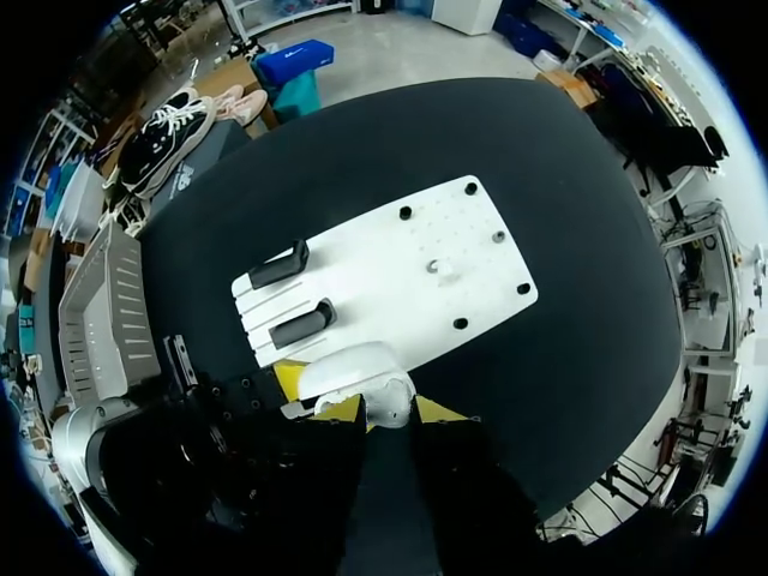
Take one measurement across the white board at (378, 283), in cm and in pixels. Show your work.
Real span ≈ 15.8 cm
Endpoints: (350, 221), (416, 367)
Span in pixels = √((416 - 350)² + (367 - 221)²) = 160 px
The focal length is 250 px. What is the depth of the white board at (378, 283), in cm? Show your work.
Distance = focal length · real span / span in pixels = 250 · 15.8 / 160 = 24.7 cm
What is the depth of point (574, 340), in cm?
24.9
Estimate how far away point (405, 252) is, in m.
0.243
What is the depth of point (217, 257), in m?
0.247
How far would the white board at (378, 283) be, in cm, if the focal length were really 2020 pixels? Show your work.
Distance = focal length · real span / span in pixels = 2020 · 15.8 / 160 = 199.5 cm
